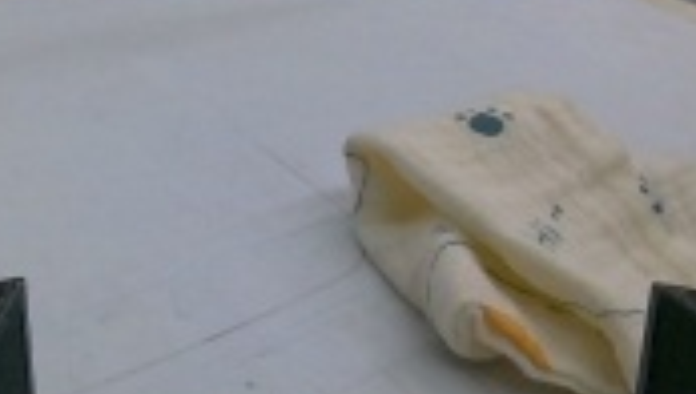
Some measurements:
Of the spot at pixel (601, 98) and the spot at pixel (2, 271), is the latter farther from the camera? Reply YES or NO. NO
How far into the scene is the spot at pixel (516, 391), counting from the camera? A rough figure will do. 23 cm
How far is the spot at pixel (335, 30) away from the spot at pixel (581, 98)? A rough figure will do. 11 cm
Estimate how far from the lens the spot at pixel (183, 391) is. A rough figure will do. 20 cm
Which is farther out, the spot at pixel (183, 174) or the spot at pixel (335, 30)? the spot at pixel (335, 30)
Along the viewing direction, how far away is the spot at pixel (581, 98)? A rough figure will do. 40 cm
